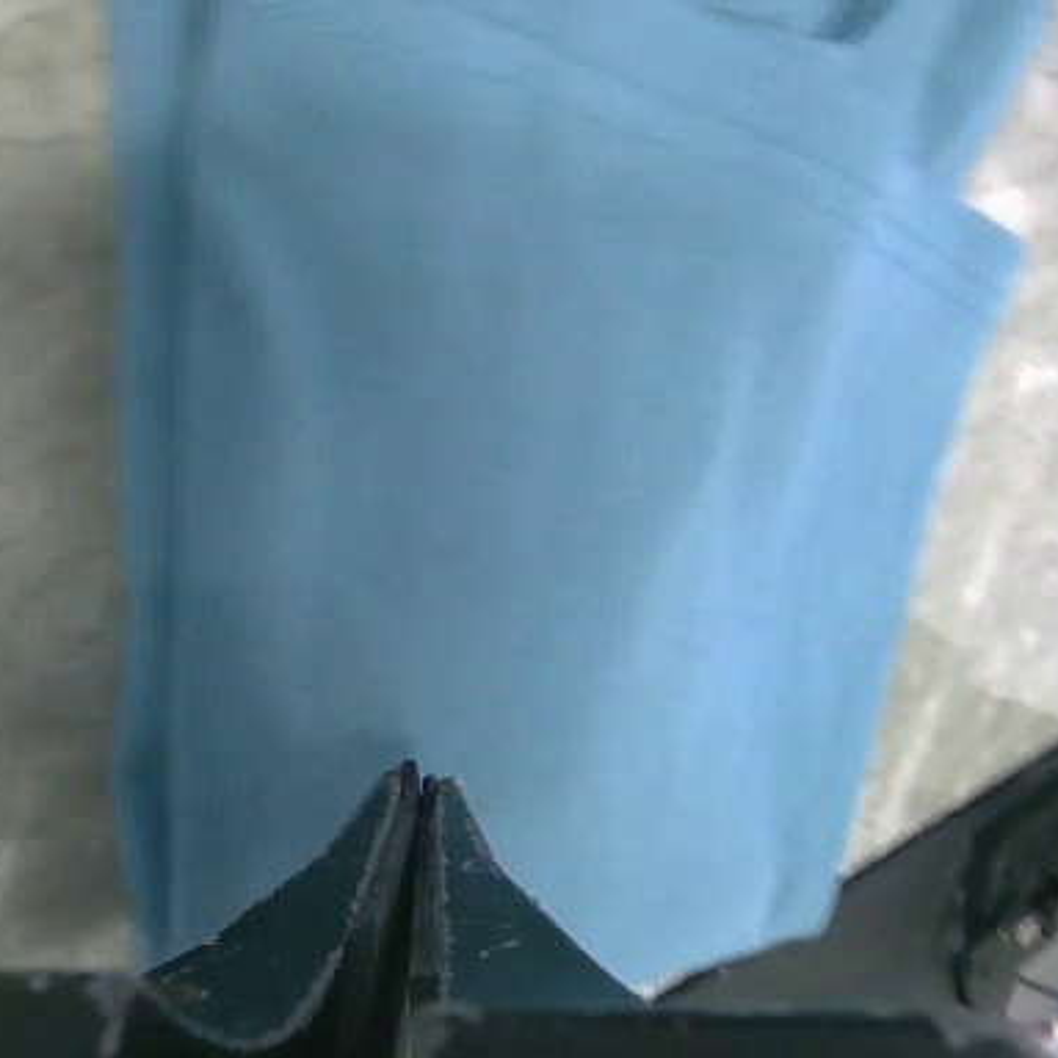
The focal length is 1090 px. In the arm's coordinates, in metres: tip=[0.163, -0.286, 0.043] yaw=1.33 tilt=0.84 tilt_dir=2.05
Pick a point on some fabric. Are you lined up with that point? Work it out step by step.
Fabric: pixel (556, 324)
Where the gripper would land, going straight down: (333, 745)
Gap right in the image ≈ 0.040 m
Gap up in the image ≈ 0.060 m
Image right, in the arm's axes = (cos(yaw), sin(yaw)) = (cos(1.33), sin(1.33)) = (0.238, 0.971)
Image up, in the arm's axes = (-sin(yaw), cos(yaw)) = (-0.971, 0.238)
Move = gap right × image right + gap up × image up = 0.040 × (0.238, 0.971) + 0.060 × (-0.971, 0.238) = (-0.049, 0.053) m
New position = tip + move = (0.163, -0.286) + (-0.049, 0.053) = (0.114, -0.233) m
Distance to move = √((-0.049)² + 0.053²) = 0.072 m
Lined up (within 0.02 m)? 0.072 ≥ 0.02, so no
